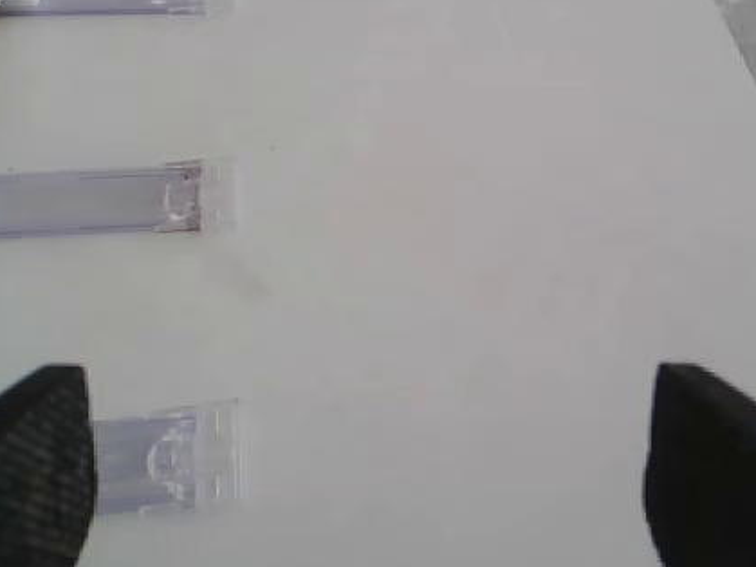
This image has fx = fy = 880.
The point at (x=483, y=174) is 0.000 m above the table.
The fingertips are 0.205 m off the table.
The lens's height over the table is 0.318 m.
